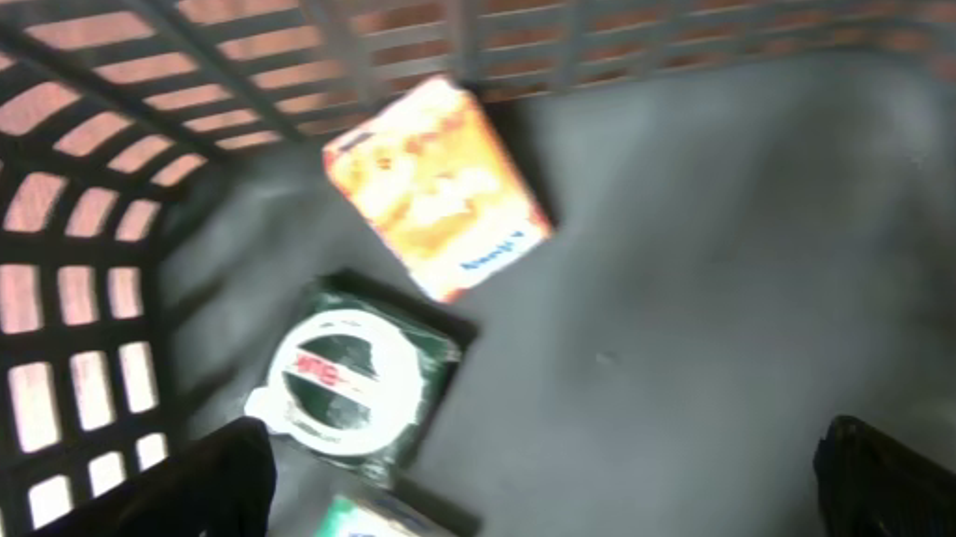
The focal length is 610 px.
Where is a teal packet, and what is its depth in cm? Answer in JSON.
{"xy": [360, 366], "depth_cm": 23.3}
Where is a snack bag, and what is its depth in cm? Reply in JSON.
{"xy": [418, 165], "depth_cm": 21.3}
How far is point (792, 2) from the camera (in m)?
0.220
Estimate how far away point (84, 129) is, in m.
0.181
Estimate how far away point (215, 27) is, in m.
0.157
